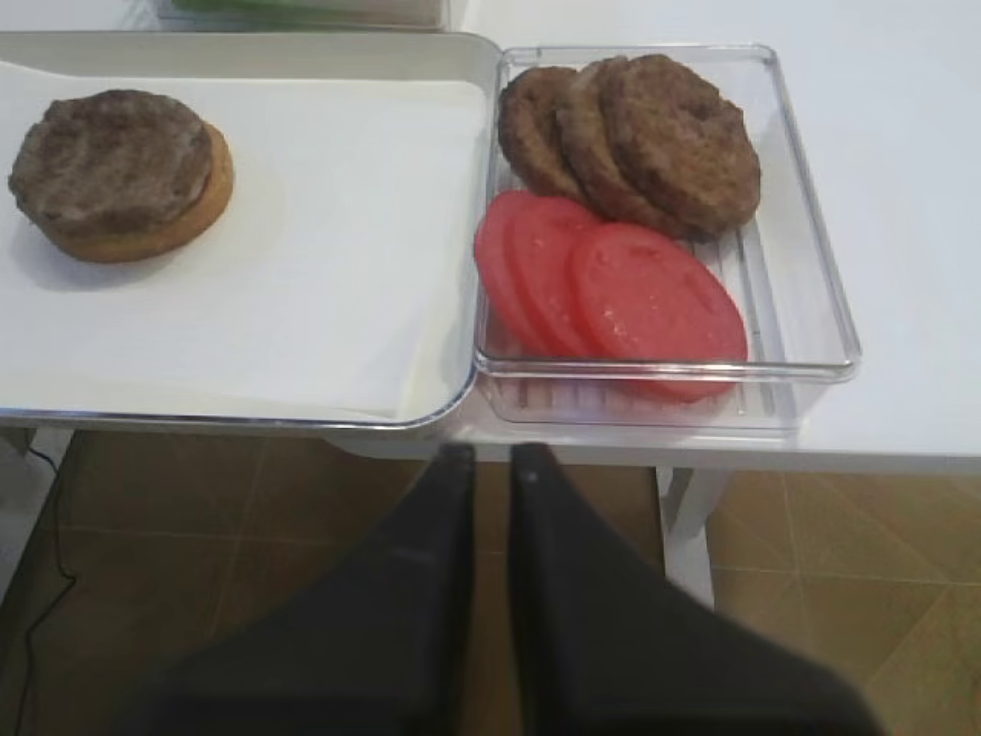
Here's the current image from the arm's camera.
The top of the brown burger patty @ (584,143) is 6.3 centimetres above the table.
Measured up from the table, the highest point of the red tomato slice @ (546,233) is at 5.6 centimetres.
